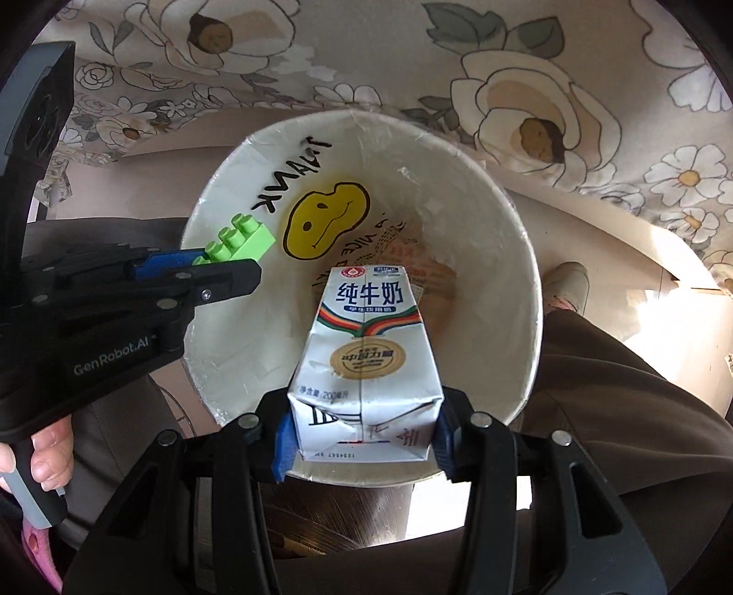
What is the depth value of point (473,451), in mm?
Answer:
69 millimeters.
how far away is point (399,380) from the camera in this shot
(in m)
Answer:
0.088 meters.
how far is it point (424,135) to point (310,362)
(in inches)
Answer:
5.0 inches.
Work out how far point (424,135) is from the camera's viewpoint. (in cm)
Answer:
13.1 centimeters.
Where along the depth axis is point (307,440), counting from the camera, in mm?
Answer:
87 millimeters.
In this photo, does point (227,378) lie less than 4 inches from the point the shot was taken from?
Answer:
No.
